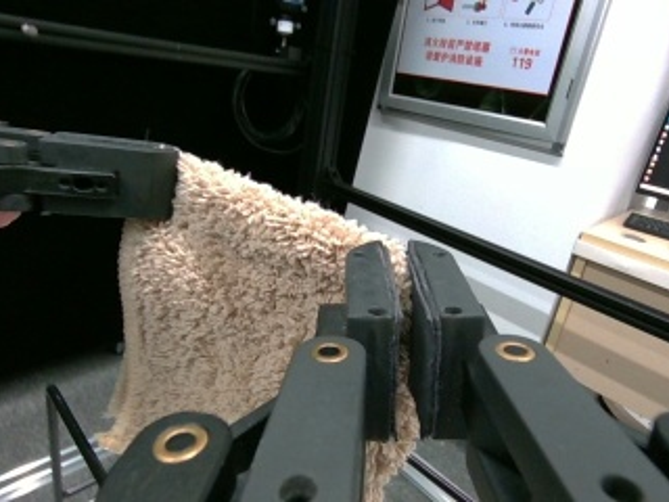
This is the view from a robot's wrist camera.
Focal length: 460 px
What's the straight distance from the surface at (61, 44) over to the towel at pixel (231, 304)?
~0.988 meters
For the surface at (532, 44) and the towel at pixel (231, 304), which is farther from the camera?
the surface at (532, 44)
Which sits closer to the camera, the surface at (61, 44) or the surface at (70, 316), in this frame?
the surface at (61, 44)
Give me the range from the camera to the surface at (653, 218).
~1.258 meters
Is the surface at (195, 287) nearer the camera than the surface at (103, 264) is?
yep
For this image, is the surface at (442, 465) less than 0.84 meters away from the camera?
nope
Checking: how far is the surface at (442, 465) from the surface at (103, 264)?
~1.182 meters
